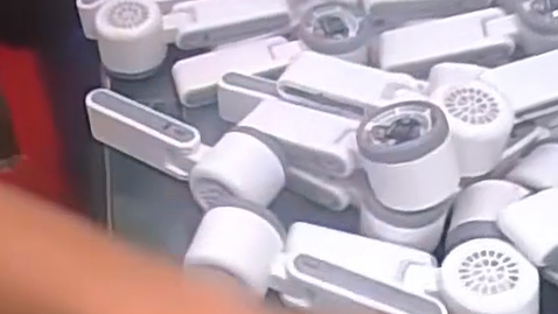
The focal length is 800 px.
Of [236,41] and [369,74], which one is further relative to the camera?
[236,41]

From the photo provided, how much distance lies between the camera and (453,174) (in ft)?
1.816

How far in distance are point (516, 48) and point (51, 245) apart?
15.72 inches

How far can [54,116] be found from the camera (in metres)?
1.058

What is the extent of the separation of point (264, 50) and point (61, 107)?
0.479m

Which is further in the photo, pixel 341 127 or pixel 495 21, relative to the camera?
pixel 495 21

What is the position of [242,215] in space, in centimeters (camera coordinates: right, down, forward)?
(-2.5, 3.9, 53.0)

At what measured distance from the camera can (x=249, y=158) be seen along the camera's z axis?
1.806ft

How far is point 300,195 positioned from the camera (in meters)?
0.580

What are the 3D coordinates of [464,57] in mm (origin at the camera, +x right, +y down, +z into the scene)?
(139, -75, 616)

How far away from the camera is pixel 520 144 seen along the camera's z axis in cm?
59.7

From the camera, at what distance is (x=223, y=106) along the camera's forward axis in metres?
0.640

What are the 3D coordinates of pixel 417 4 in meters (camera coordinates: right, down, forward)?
(0.111, -0.124, 0.652)

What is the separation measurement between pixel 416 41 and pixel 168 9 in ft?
0.673

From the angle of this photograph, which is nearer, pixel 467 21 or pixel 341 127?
pixel 341 127

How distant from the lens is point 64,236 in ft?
1.213

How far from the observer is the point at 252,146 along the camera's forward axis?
55.9 cm

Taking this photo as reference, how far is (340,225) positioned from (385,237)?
33 mm

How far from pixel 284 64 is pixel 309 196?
0.120 m

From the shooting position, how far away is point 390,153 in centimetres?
49.9

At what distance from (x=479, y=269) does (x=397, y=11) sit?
23.7cm
